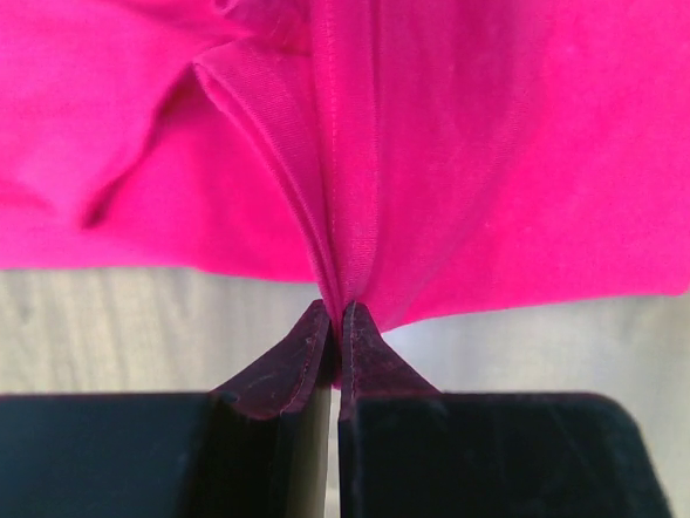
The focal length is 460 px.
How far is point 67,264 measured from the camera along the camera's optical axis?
230mm

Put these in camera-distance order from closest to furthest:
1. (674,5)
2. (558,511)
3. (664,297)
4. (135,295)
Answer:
1. (558,511)
2. (674,5)
3. (664,297)
4. (135,295)

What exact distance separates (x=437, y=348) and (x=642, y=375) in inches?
3.95

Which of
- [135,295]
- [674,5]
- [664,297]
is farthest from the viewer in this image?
[135,295]

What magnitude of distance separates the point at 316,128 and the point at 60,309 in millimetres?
180

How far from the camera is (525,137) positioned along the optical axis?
0.18 metres

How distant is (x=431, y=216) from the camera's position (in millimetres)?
186

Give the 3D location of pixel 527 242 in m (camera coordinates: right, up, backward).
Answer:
(0.078, 0.007, -0.192)

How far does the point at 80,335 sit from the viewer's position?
25.3 cm

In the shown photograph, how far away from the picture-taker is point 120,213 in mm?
209

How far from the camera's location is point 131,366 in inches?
10.01

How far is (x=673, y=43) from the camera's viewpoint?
17.1 centimetres

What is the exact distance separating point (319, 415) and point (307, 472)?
1.9 centimetres

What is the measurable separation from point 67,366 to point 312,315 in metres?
0.20

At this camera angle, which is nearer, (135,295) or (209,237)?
(209,237)

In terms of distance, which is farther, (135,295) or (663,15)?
(135,295)

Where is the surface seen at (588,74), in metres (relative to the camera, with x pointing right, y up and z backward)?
(0.096, 0.073, -0.176)

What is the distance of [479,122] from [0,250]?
231 millimetres

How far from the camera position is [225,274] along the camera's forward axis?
0.762 feet

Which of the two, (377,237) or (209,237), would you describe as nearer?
(377,237)

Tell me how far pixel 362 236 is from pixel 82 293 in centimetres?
16.3

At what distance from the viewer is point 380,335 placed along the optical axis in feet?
0.36

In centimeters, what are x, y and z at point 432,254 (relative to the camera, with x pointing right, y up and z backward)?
(3.6, 0.2, -18.8)
